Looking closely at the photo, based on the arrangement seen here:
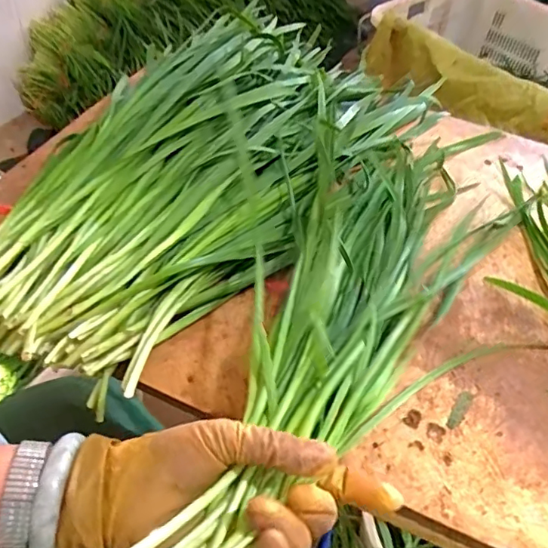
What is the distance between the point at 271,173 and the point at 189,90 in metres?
0.113

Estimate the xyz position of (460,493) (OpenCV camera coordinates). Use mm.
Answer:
(116, 137, 344)

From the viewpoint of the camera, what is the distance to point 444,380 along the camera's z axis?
0.396 meters

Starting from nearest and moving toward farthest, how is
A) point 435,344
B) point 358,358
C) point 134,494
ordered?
point 134,494 < point 358,358 < point 435,344

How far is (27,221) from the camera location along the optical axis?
399mm

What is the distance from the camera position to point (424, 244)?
1.579ft

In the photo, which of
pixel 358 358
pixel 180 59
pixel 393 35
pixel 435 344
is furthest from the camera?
pixel 393 35

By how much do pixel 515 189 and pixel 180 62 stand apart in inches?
13.96

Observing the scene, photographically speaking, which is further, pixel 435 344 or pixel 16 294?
pixel 435 344

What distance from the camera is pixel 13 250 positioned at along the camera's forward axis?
0.382m

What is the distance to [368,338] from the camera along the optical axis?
0.363m

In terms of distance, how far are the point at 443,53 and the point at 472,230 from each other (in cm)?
85.5

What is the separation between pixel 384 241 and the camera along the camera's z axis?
1.573 ft

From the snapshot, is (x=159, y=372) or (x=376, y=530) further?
(x=376, y=530)

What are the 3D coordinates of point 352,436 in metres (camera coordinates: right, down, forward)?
(0.046, 0.096, 0.323)

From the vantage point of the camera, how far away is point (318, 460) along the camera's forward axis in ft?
0.891

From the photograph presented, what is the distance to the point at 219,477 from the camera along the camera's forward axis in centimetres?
27.9

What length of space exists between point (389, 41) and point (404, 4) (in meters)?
0.192

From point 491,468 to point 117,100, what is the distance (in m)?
0.437

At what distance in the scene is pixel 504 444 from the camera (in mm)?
369

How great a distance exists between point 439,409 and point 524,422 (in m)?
0.058

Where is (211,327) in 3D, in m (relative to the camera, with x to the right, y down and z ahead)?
(-0.047, 0.040, 0.411)

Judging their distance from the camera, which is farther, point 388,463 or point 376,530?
point 376,530
